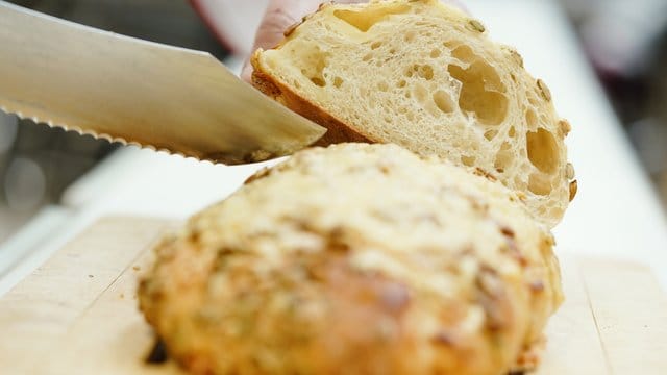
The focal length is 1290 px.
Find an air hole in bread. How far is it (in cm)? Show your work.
Pixel: (479, 89)
Edge pixels: (458, 48), (498, 123)
Apparent size = √((498 - 458)² + (123 - 48)²) = 85 px
Real size ≈ 2.4 cm
Depth = focal length · real size / apparent size = 1290 · 2.4 / 85 = 36.4 cm
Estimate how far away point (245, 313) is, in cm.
27.7
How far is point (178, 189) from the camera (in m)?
0.457
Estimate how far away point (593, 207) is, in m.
0.451
